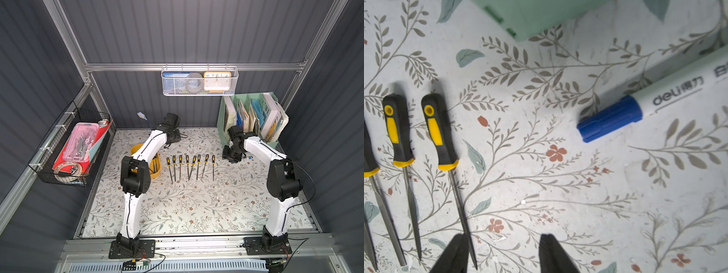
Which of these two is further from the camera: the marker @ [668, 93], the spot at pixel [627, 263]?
spot at pixel [627, 263]
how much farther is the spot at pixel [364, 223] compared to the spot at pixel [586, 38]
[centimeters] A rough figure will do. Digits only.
5
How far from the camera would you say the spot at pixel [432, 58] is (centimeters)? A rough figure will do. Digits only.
14
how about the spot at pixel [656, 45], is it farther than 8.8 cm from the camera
yes
